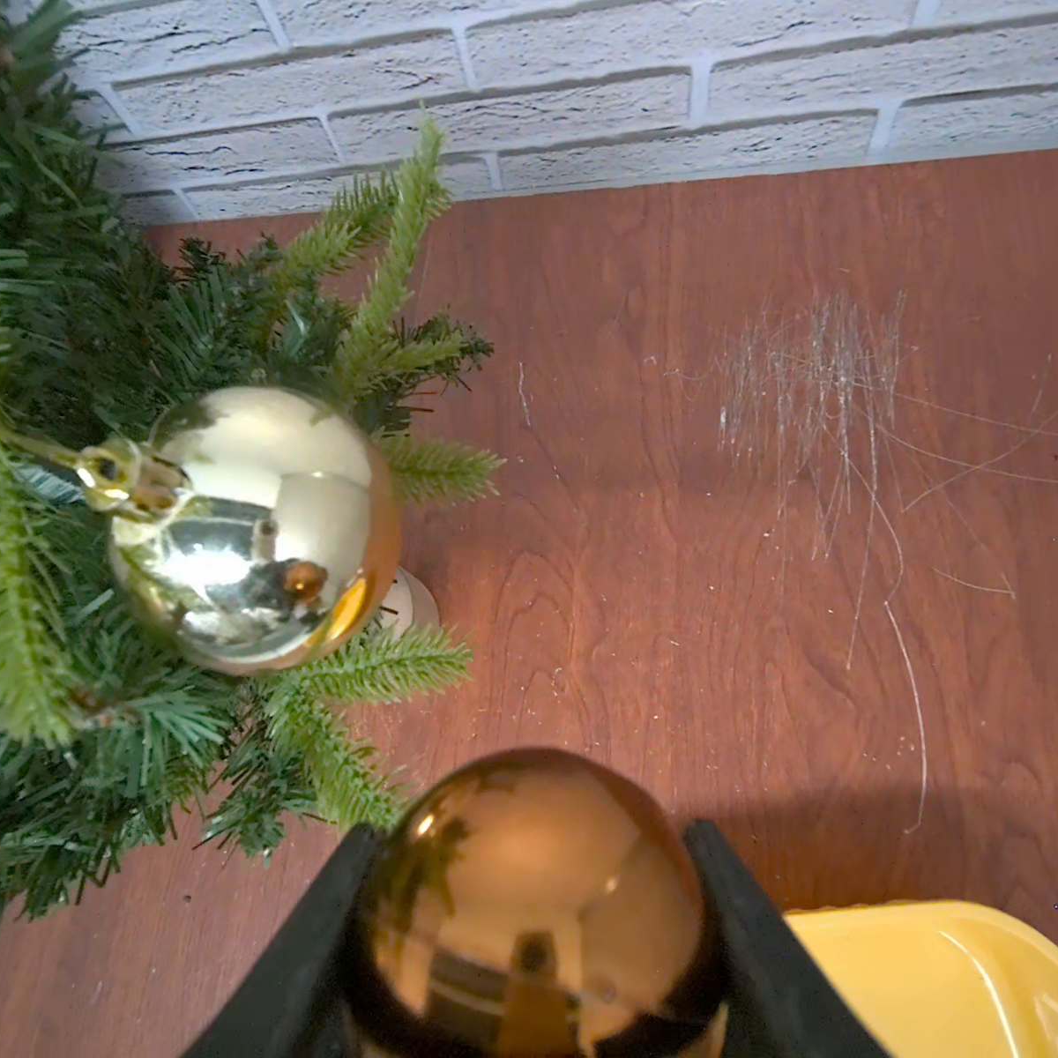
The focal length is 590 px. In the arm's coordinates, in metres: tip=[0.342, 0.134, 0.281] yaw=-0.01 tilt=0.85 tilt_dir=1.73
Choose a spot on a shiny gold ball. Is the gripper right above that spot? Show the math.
Shiny gold ball: pixel (254, 531)
Going straight down, the gripper lands at: (541, 858)
Gap right in the image ≈ -0.052 m
Gap up in the image ≈ 0.050 m
Image right, in the arm's axes = (cos(yaw), sin(yaw)) = (cos(-0.01), sin(-0.01)) = (1.000, -0.010)
Image up, in the arm's axes = (-sin(yaw), cos(yaw)) = (0.010, 1.000)
Move = gap right × image right + gap up × image up = -0.052 × (1.000, -0.010) + 0.050 × (0.010, 1.000) = (-0.051, 0.051) m
Goal = tip + move = (0.342, 0.134) + (-0.051, 0.051) = (0.291, 0.185) m
Length of the move = √((-0.051)² + 0.051²) = 0.072 m
Lined up (within 0.02 m)? 0.072 ≥ 0.02, so no
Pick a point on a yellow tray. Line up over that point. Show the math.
Yellow tray: pixel (946, 980)
Going straight down, the gripper lands at: (541, 858)
Gap right in the image ≈ 0.149 m
Gap up in the image ≈ -0.075 m
Image right, in the arm's axes = (cos(yaw), sin(yaw)) = (cos(-0.01), sin(-0.01)) = (1.000, -0.010)
Image up, in the arm's axes = (-sin(yaw), cos(yaw)) = (0.010, 1.000)
Move = gap right × image right + gap up × image up = 0.149 × (1.000, -0.010) + (-0.075) × (0.010, 1.000) = (0.148, -0.076) m
Goal = tip + move = (0.342, 0.134) + (0.148, -0.076) = (0.490, 0.058) m
Length of the move = √(0.148² + (-0.076)²) = 0.166 m
Already lined up (within 0.02 m)? 0.166 ≥ 0.02, so no
